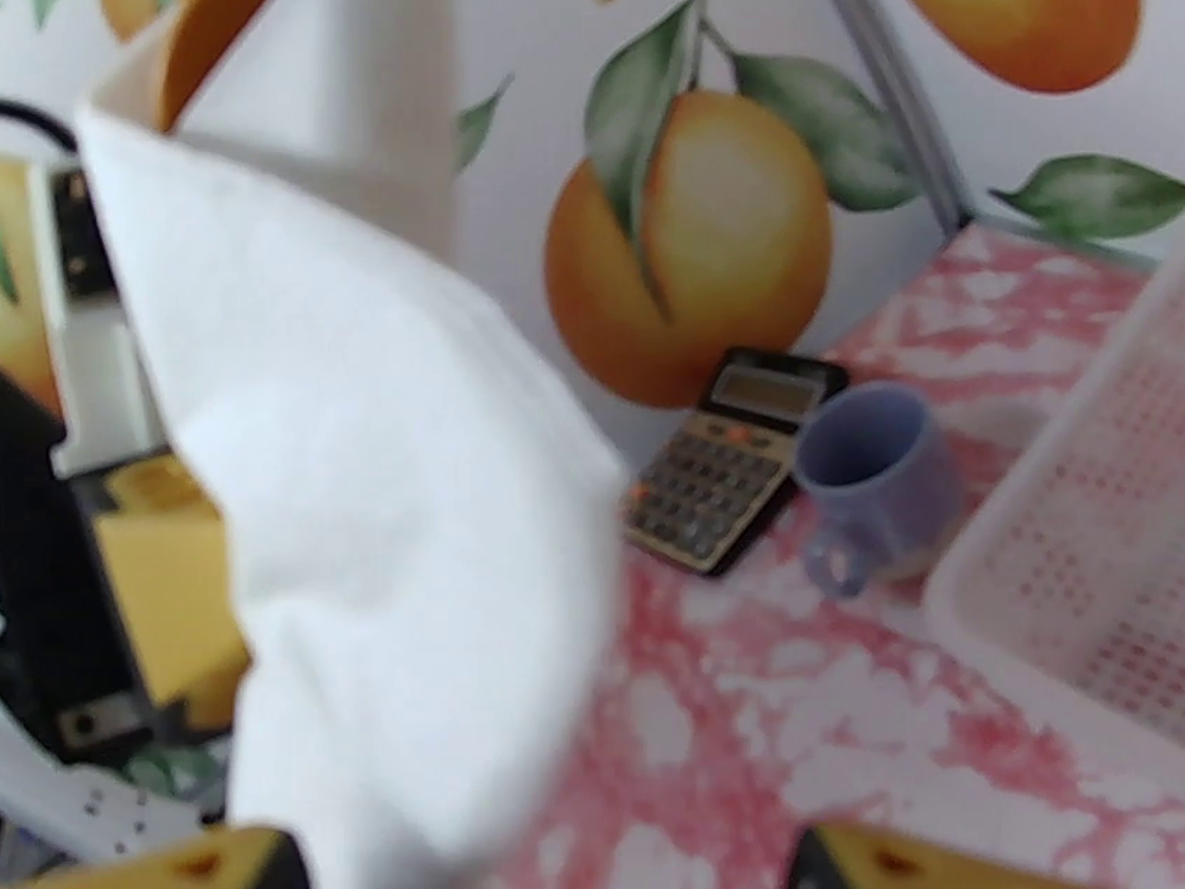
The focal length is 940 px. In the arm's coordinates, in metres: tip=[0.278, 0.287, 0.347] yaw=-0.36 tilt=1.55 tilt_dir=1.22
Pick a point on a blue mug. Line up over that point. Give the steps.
Blue mug: pixel (880, 517)
Going straight down, the gripper lands: below the image
Offset right in the image ≈ 0.053 m
Offset up in the image ≈ 0.352 m
Image right, in the arm's axes = (cos(yaw), sin(yaw)) = (cos(-0.36), sin(-0.36)) = (0.936, -0.352)
Image up, in the arm's axes = (-sin(yaw), cos(yaw)) = (0.352, 0.936)
Move = offset right · image right + offset up · image up = 0.053 · (0.936, -0.352) + 0.352 · (0.352, 0.936) = (0.174, 0.311) m
Goal = tip + move = (0.278, 0.287) + (0.174, 0.311) = (0.452, 0.598) m
Distance to move = √(0.174² + 0.311²) = 0.356 m
Lined up before the move (within 0.02 m)? 0.356 ≥ 0.02, so no
